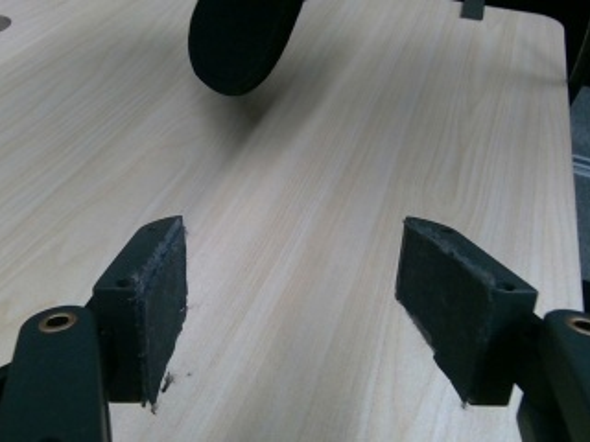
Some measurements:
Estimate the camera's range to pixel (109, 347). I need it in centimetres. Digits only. 6.9
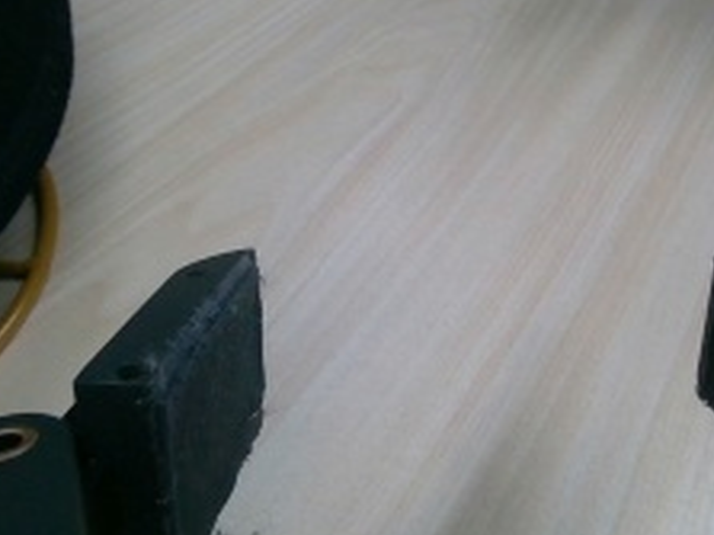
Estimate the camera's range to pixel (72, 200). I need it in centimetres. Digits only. 22.9
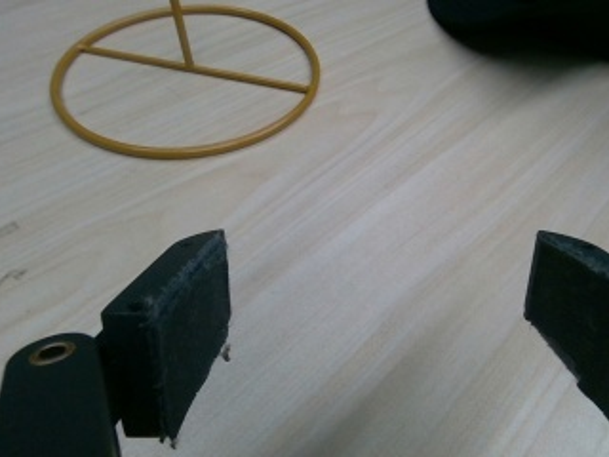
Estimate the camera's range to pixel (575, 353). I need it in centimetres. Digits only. 7.8
